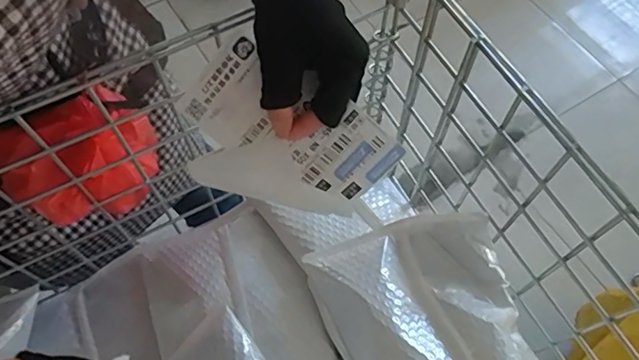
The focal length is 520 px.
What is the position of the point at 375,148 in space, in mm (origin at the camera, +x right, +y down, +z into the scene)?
(41, -23, 377)

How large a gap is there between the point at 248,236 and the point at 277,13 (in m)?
0.312

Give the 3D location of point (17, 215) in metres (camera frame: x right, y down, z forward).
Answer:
(-0.296, 0.035, 0.505)

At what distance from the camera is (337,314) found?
0.518 metres

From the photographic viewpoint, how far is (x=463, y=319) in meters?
0.475

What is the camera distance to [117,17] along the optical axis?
0.548 m

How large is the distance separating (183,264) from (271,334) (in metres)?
0.135

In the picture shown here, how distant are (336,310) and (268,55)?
0.277 meters

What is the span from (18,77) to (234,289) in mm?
300

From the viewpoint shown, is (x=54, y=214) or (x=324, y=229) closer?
(x=54, y=214)

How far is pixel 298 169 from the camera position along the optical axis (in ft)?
1.264

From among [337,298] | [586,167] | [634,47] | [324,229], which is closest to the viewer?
[586,167]

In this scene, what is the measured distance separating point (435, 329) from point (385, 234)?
0.113 metres

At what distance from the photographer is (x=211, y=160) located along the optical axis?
388 mm

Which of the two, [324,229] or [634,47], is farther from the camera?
[634,47]

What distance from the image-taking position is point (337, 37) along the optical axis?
0.352 meters

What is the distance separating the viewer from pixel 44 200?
465mm

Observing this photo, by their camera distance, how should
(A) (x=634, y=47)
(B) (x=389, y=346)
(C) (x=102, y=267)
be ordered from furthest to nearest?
(A) (x=634, y=47) → (C) (x=102, y=267) → (B) (x=389, y=346)

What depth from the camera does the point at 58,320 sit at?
590mm

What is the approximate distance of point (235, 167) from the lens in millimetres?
389

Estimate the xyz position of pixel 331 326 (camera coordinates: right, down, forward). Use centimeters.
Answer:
(1.2, 14.9, 52.5)

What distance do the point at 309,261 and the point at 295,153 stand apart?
0.189 m

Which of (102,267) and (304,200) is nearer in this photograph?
(304,200)
